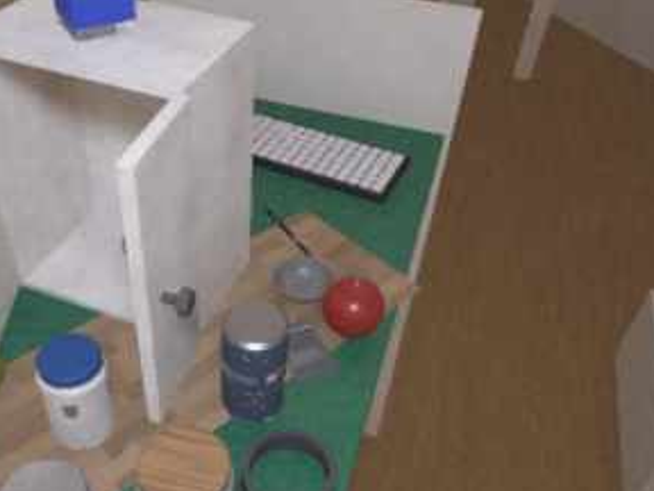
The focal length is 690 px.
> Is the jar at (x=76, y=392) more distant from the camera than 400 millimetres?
yes
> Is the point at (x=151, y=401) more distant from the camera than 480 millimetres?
yes
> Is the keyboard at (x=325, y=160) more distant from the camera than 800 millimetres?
yes
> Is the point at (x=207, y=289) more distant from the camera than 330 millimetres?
yes
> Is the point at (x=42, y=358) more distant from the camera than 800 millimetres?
no
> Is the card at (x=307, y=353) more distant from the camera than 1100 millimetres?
no
